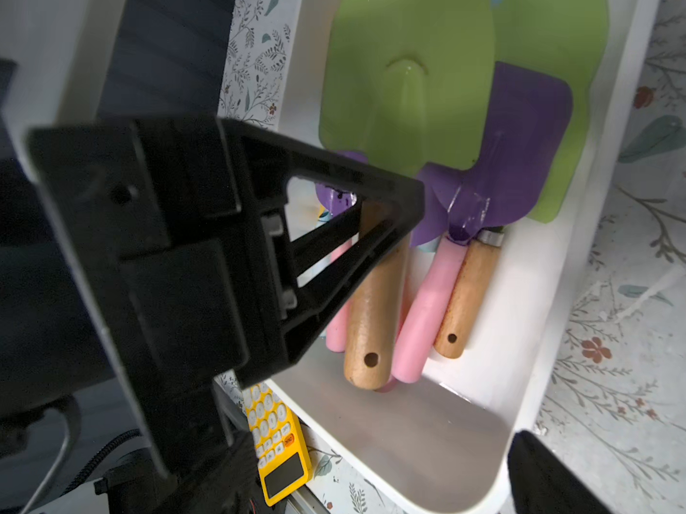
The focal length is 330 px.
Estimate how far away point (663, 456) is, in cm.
17.1
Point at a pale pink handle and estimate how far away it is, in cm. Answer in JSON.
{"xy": [426, 312], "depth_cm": 21.4}
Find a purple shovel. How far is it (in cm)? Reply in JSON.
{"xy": [487, 196], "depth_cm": 19.1}
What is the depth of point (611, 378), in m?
0.186
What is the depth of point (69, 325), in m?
0.069
